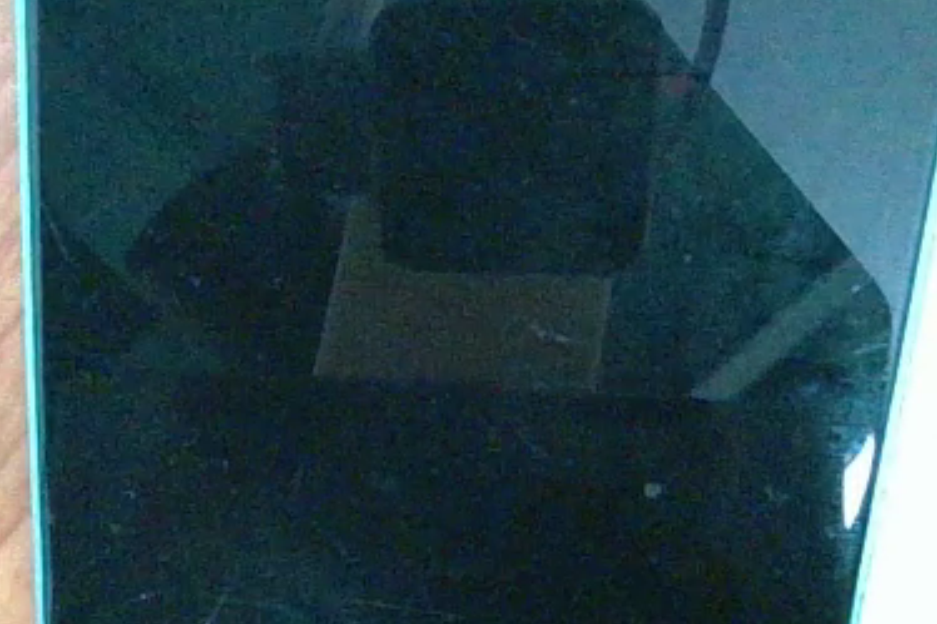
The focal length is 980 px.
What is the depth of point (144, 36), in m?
0.07
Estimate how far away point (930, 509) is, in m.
0.09
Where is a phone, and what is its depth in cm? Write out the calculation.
Pixel: (484, 141)
Endpoints: (33, 393), (893, 393)
Apparent size = 893 - 33 = 860 px
True size ~ 7.0 cm
Distance = focal length * true size / apparent size = 980 * 7.0 / 860 = 8.0 cm
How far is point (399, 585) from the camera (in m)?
0.08
